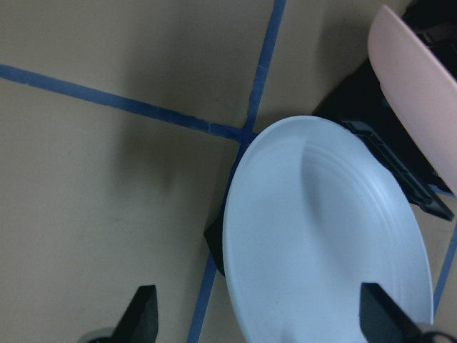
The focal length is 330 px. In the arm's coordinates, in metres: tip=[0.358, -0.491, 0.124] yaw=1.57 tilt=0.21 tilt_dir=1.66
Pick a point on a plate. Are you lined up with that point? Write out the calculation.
Plate: pixel (319, 221)
Spot straight below the gripper: (232, 254)
Gap right in the image ~ 0.079 m
Gap up in the image ~ 0.008 m
Image right, in the arm's axes = (cos(yaw), sin(yaw)) = (cos(1.57), sin(1.57)) = (0.001, 1.000)
Image up, in the arm's axes = (-sin(yaw), cos(yaw)) = (-1.000, 0.001)
Move = gap right * image right + gap up * image up = 0.079 * (0.001, 1.000) + 0.008 * (-1.000, 0.001) = (-0.008, 0.079) m
Goal = tip + move = (0.358, -0.491) + (-0.008, 0.079) = (0.350, -0.412) m
Distance to move = sqrt((-0.008)**2 + 0.079**2) = 0.079 m
Lined up (within 0.02 m)? 0.079 >= 0.02, so no
